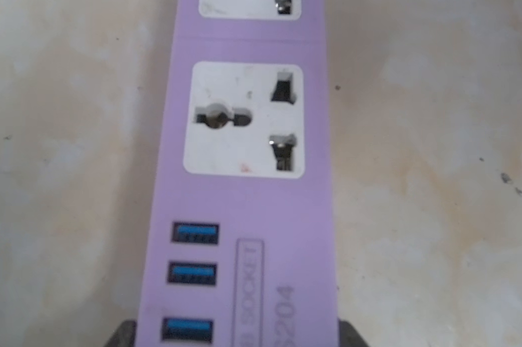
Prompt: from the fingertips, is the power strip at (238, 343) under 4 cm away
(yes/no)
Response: yes

